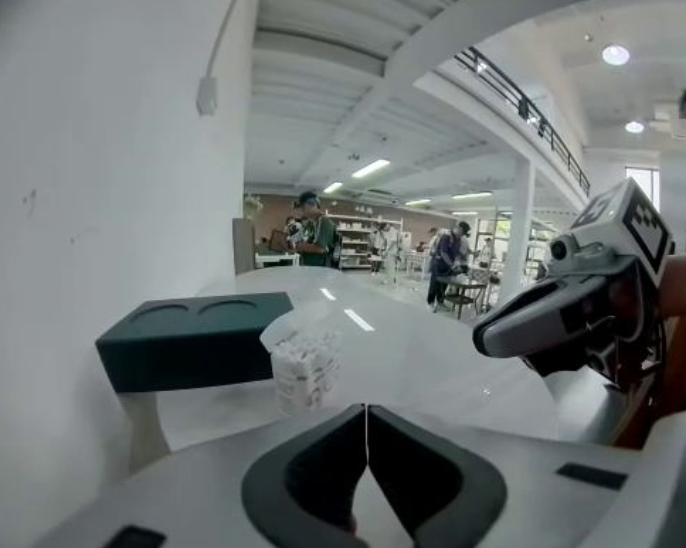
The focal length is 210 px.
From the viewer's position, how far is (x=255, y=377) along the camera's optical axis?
230mm

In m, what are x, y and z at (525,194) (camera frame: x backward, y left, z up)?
(-2.486, -2.652, 1.279)

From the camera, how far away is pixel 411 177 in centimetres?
447.2

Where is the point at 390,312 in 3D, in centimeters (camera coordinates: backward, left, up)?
(-49.8, -11.4, -9.1)

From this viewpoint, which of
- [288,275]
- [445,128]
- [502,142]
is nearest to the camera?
[288,275]

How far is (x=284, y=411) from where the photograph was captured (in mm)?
168

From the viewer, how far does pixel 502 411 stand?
0.562 feet

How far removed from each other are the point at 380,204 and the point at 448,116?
306.1cm

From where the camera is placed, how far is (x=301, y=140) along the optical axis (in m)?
3.528

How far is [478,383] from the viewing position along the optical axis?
0.745 feet

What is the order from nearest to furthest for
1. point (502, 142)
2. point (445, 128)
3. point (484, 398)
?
point (484, 398) → point (502, 142) → point (445, 128)

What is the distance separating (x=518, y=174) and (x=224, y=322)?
12.923 feet

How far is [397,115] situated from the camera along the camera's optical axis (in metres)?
2.508

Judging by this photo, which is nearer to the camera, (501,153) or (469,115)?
(469,115)

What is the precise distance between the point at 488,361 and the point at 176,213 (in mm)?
706

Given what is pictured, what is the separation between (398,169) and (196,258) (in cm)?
465.9

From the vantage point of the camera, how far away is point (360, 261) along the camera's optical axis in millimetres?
5136

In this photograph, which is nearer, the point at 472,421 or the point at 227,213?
the point at 472,421

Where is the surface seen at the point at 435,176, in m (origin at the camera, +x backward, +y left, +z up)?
(-4.263, -1.967, 2.186)

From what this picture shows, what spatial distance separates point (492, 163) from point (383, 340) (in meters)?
4.342

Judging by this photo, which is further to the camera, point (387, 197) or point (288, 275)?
point (387, 197)

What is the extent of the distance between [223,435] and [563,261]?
0.348 meters

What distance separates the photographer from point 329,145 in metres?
3.435
